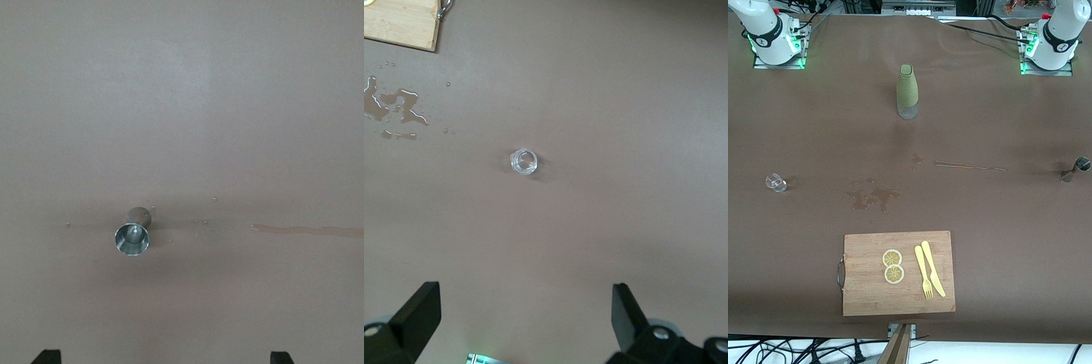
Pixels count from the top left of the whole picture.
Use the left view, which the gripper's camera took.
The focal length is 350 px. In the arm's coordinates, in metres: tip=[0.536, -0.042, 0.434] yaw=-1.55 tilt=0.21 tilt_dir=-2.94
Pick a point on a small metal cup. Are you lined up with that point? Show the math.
Small metal cup: pixel (132, 236)
Going straight down, the gripper lands at: (173, 183)
Offset right in the picture: about -0.062 m
Offset up in the picture: about -0.066 m
Picture right, in the arm's axes = (cos(yaw), sin(yaw)) = (cos(-1.55), sin(-1.55)) = (0.021, -1.000)
Picture up, in the arm's axes = (-sin(yaw), cos(yaw)) = (1.000, 0.021)
Move = offset right * picture right + offset up * picture up = -0.062 * (0.021, -1.000) + (-0.066) * (1.000, 0.021) = (-0.067, 0.061) m
New position = tip + move = (0.536, -0.042) + (-0.067, 0.061) = (0.469, 0.019) m
Distance to move = sqrt((-0.067)^2 + 0.061^2) = 0.091 m
Lined up (within 0.02 m)? 0.091 >= 0.02, so no
